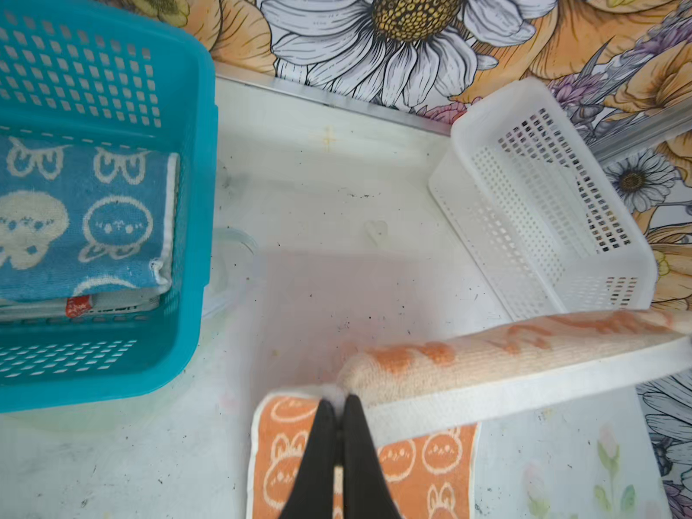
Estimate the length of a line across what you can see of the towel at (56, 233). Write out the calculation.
Real span: about 12.6 cm
Opposite edges: (56, 141), (56, 298)
Span in pixels = 298 - 141 = 157 px
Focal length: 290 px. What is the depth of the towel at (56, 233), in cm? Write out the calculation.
Distance = focal length * real span / span in pixels = 290 * 12.6 / 157 = 23.3 cm
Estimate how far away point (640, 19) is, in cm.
38.0
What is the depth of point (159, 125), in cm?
30.1
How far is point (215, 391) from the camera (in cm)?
27.8
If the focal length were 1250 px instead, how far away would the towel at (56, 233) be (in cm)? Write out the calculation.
Distance = focal length * real span / span in pixels = 1250 * 12.6 / 157 = 100.3 cm
